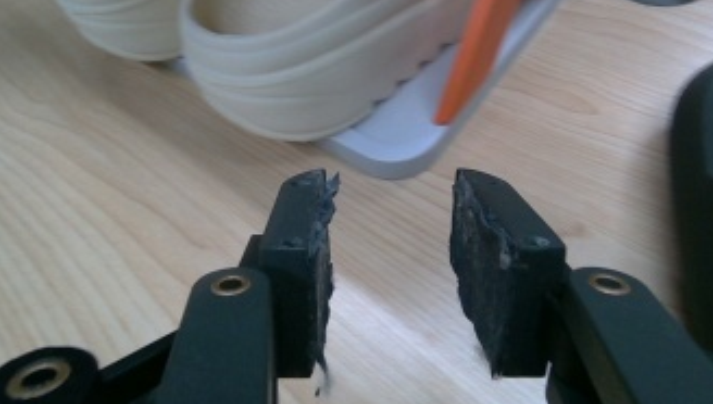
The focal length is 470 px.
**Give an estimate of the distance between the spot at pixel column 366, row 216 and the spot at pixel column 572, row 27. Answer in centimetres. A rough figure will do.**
Best guess: 15 cm.

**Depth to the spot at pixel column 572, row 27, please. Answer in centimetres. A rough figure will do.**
I'd say 24 cm.

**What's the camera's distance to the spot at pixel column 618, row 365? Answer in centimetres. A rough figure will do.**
6 cm or so.

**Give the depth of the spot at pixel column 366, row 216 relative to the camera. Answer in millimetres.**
197 mm, roughly.

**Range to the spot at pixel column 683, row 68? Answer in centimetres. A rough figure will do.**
About 21 cm from the camera.

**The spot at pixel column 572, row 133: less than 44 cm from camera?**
yes

